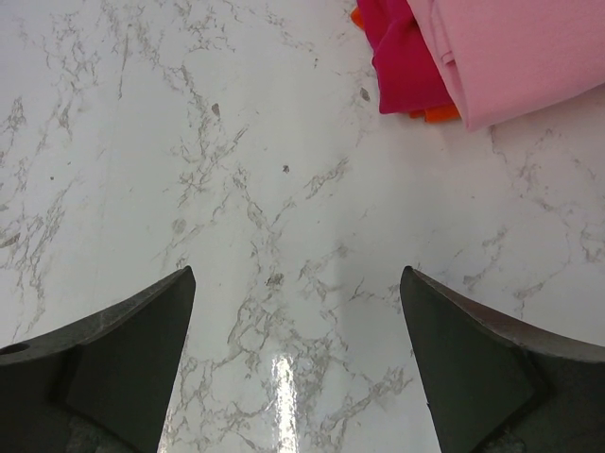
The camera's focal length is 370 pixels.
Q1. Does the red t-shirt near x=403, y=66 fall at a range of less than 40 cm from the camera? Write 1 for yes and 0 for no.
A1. 1

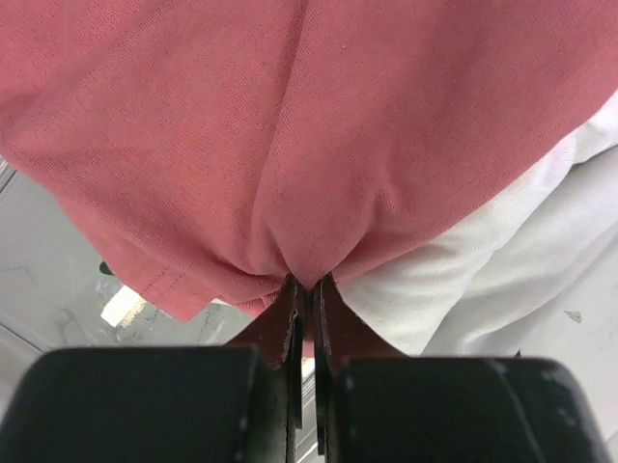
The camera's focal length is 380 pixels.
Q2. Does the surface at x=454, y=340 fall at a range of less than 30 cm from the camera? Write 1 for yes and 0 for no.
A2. 1

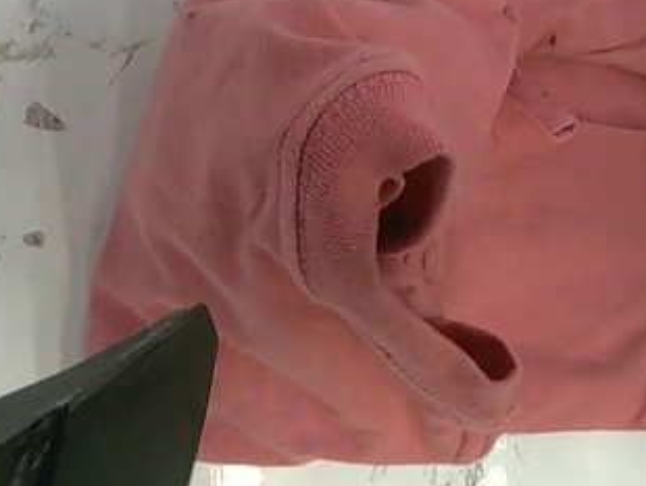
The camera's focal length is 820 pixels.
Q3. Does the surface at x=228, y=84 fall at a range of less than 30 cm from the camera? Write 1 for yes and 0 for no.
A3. 1

